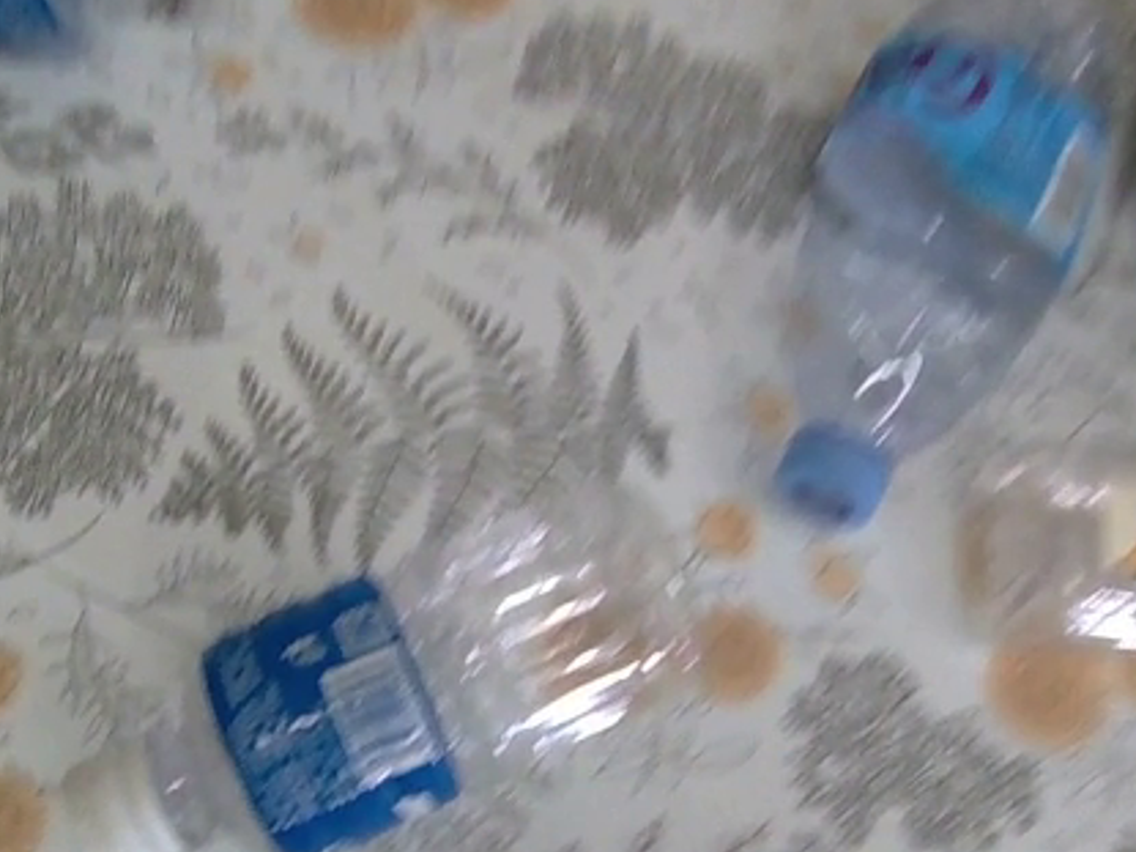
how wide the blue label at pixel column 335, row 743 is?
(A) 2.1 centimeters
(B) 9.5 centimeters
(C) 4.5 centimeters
C
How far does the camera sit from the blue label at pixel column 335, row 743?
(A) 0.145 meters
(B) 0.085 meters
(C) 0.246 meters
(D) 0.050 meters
C
